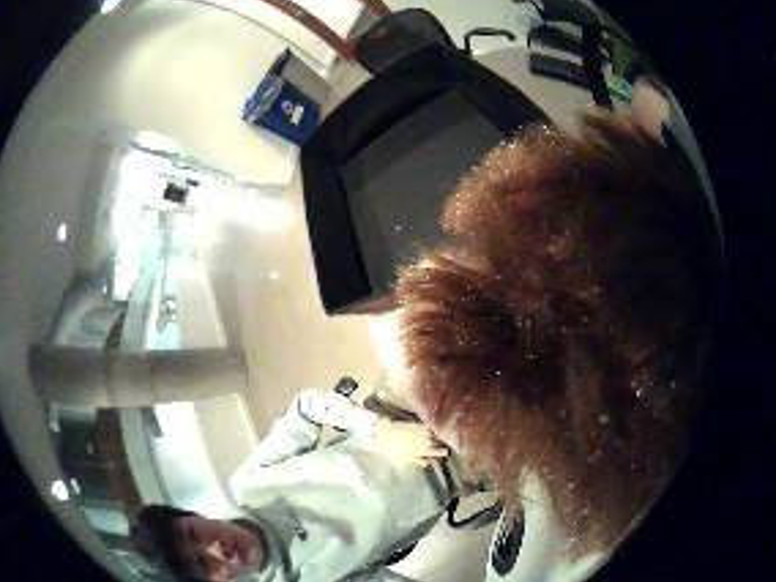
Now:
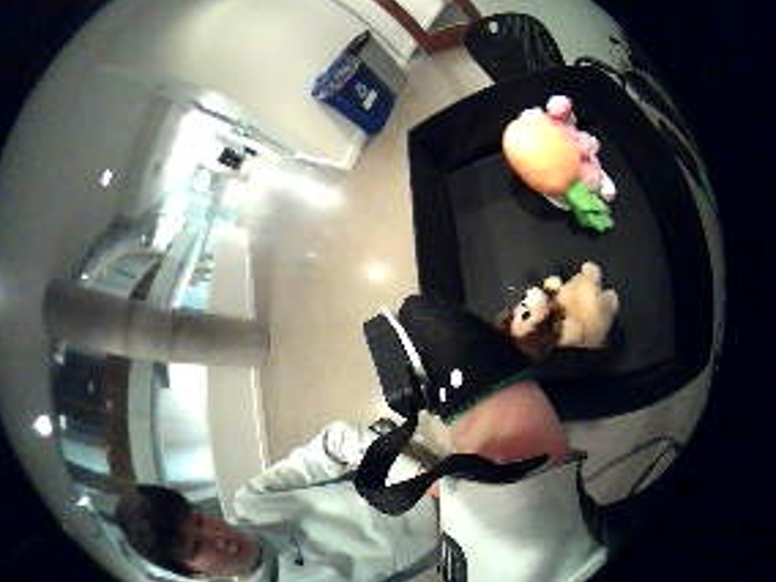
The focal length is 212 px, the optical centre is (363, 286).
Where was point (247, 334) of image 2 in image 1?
[223, 360]
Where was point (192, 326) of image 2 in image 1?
[169, 364]
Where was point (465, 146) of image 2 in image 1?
[348, 141]
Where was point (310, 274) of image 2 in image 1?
[270, 289]
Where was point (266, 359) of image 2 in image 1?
[247, 381]
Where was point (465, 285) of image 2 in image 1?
[362, 238]
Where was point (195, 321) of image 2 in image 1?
[170, 359]
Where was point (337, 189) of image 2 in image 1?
[280, 206]
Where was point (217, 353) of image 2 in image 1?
[199, 385]
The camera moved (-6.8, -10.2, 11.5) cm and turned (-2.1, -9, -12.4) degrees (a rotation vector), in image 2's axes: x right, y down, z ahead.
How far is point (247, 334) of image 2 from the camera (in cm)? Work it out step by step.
In image 1: (223, 360)
Lens distortion: too large to triangulate
Estimated depth: about 238.2 cm
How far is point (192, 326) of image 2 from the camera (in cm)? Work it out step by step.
In image 1: (169, 364)
Lens distortion: too large to triangulate
Estimated depth: about 193.3 cm
